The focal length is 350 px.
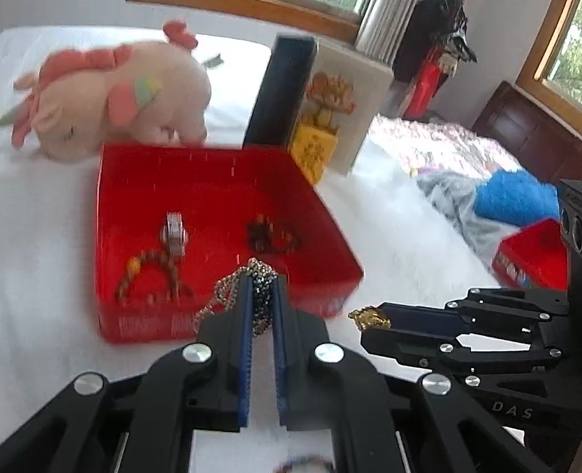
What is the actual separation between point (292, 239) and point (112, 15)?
166.5 centimetres

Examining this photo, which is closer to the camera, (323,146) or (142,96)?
(142,96)

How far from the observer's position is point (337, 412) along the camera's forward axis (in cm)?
7.0

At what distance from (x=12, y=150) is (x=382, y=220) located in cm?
58.3

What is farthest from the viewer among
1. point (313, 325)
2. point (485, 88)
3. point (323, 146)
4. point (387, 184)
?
point (485, 88)

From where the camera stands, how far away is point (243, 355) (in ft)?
0.273

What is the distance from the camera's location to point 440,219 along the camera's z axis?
622 millimetres

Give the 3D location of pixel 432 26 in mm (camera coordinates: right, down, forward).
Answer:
(1027, -1426, 1974)

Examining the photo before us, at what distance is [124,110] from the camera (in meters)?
0.375

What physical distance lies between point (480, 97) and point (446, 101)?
310mm

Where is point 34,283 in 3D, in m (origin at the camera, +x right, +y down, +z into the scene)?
(-0.249, 0.053, 0.273)

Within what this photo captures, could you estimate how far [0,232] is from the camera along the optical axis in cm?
29.0

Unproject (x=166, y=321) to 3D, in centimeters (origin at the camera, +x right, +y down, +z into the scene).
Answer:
(-9.9, 7.1, 26.5)

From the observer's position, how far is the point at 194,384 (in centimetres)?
7.4

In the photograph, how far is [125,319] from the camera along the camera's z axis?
0.806ft

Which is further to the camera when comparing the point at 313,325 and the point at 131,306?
the point at 131,306

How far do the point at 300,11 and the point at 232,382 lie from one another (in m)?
2.201

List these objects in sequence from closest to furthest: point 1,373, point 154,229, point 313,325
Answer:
point 313,325 → point 1,373 → point 154,229

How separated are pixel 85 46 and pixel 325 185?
752 millimetres

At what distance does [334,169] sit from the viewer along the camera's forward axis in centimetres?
61.9

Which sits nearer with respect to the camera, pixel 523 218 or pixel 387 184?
pixel 387 184

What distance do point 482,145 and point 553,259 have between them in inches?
68.15

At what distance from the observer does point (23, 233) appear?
0.997ft
